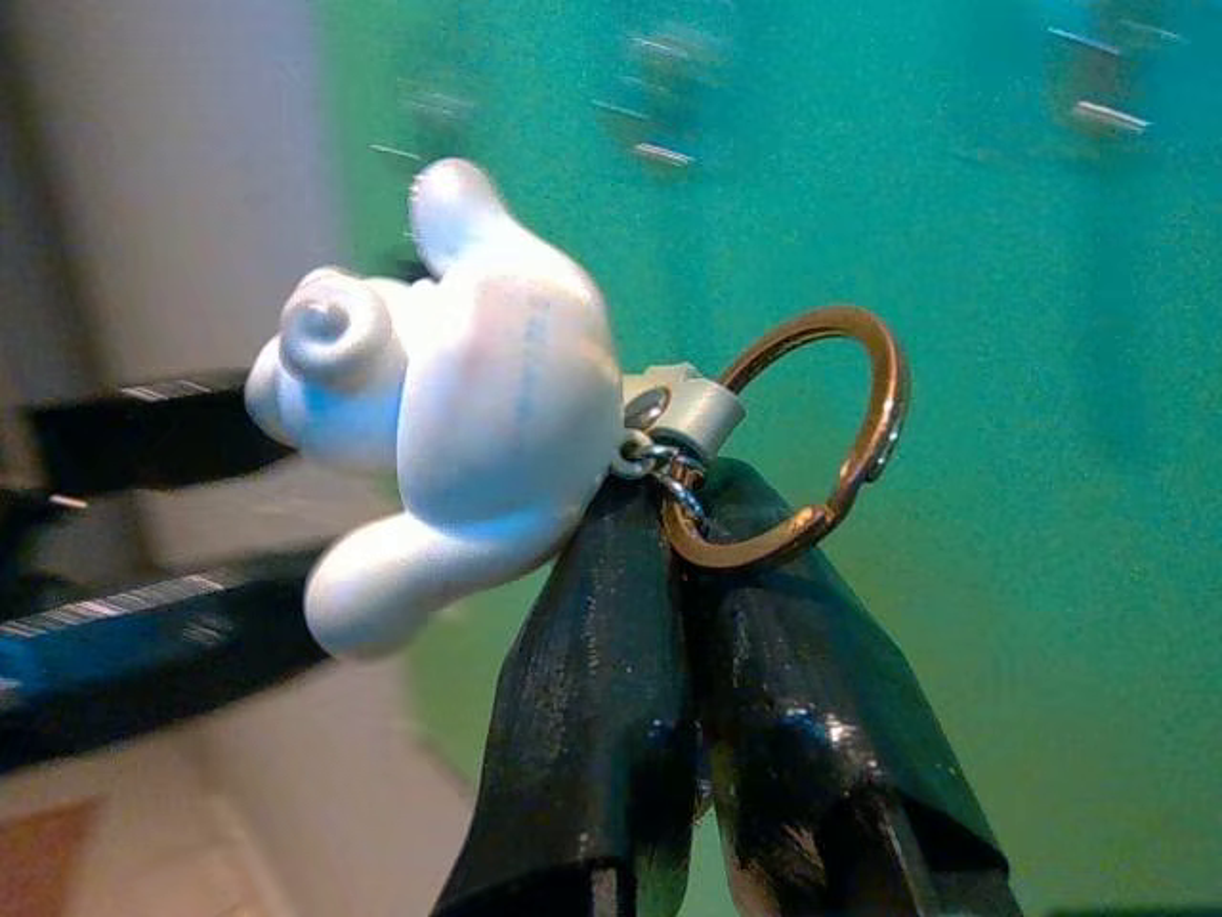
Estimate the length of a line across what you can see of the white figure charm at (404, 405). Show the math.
Physical size ≈ 3.8 cm
Opposite edges: (298, 287), (544, 559)
Size in the image = √((544 − 298)² + (559 − 287)²) = 367 px
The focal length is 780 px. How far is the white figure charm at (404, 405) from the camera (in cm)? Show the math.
Distance from the camera = focal length × physical size / size in the image = 780 × 3.8 / 367 = 8.1 cm
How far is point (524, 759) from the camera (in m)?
0.059
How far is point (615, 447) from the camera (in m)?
0.085
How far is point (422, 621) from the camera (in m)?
0.077
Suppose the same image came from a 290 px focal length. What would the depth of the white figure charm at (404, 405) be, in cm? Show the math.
Distance from the camera = focal length × physical size / size in the image = 290 × 3.8 / 367 = 3.0 cm
